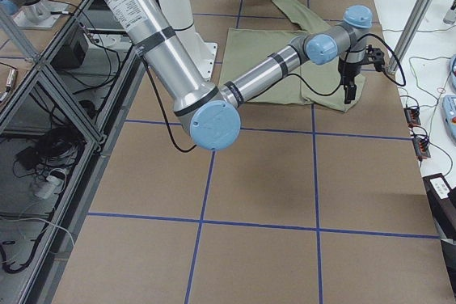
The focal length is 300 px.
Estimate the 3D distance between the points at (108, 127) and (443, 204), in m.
2.207
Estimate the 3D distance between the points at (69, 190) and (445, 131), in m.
2.137
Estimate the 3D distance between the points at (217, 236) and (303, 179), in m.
0.371
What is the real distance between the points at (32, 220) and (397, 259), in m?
1.953
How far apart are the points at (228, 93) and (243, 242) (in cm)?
49.3
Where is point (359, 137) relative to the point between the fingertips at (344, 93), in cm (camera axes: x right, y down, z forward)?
10.6, 15.5, 16.1
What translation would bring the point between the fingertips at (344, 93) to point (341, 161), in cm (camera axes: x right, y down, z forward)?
1.5, 24.9, 9.4
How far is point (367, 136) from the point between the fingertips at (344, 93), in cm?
26.8
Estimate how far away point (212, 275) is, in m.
0.926
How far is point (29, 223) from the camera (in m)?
1.759
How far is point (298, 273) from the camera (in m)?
0.928
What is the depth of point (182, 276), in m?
0.925
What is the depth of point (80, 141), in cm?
205.3
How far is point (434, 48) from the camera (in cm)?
171.6
